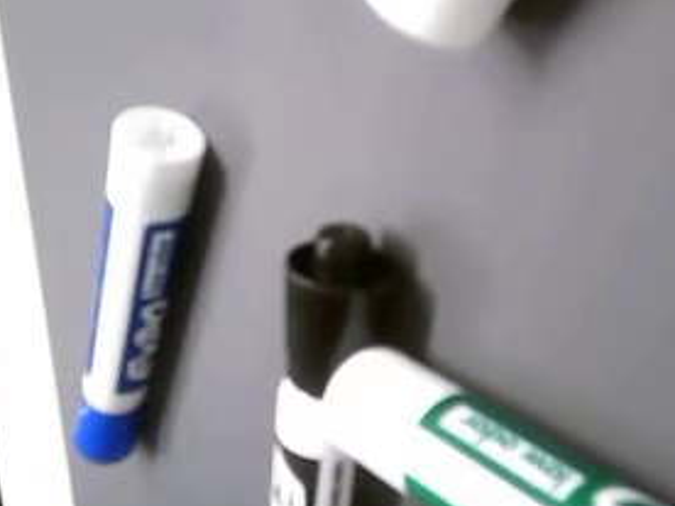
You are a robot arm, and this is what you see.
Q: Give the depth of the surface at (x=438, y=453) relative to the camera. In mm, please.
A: Depth: 109 mm.
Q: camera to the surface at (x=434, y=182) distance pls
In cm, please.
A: About 11.6 cm from the camera.
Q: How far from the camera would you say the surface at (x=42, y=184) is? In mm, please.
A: Around 252 mm.
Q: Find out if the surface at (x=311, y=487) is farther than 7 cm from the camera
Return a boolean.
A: true
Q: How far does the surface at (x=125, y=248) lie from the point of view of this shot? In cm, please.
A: Maybe 17.9 cm.
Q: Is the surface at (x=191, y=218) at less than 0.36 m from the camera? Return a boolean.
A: true
